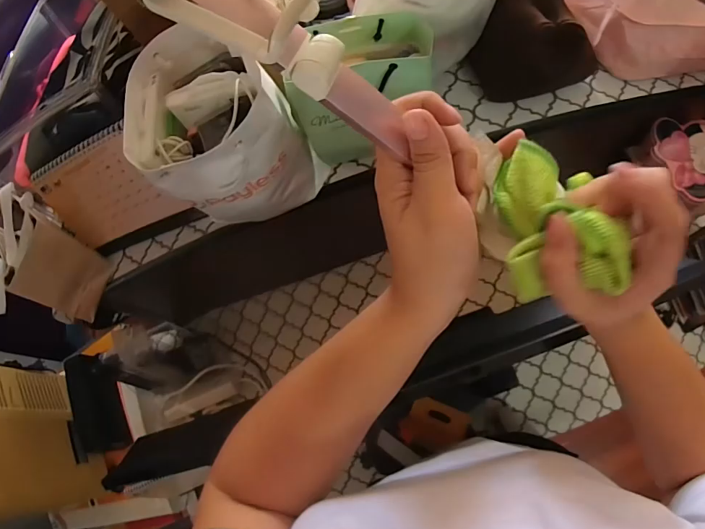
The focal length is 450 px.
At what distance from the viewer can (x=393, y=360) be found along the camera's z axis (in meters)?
0.26

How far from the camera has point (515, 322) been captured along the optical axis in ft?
1.34

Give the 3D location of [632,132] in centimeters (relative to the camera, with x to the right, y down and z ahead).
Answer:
(51.3, -26.2, 69.2)

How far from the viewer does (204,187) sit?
42.5cm

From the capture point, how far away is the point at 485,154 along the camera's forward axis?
0.26 metres

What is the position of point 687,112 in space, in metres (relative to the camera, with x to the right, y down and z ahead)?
(0.637, -0.318, 0.654)

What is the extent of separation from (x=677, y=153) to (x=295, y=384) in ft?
2.26

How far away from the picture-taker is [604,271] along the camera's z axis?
7.68 inches

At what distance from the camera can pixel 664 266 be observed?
0.575 ft

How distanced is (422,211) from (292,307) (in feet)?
2.38

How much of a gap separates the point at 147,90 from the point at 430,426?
546mm

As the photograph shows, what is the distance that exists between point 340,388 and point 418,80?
30.2cm

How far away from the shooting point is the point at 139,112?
0.40 meters

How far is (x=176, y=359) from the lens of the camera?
760mm

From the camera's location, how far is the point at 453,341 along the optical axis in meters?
0.42

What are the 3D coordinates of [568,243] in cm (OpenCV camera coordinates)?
(10.6, -1.1, 20.1)

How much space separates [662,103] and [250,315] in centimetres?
94.1
